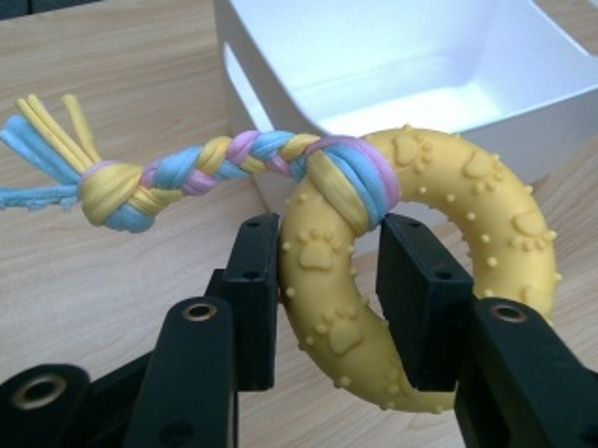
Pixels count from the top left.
[request] Find a white bin and give the pixel.
[reply] (x=417, y=66)
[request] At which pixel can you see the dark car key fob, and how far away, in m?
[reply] No dark car key fob in view.
[request] Compare the depth of pixel (x=432, y=90) and pixel (x=372, y=254). Which is farther?
[reply] Pixel (x=432, y=90).
[request] Distance of pixel (x=367, y=198) from the lens? No need to be exact.
[reply] 0.08 metres.
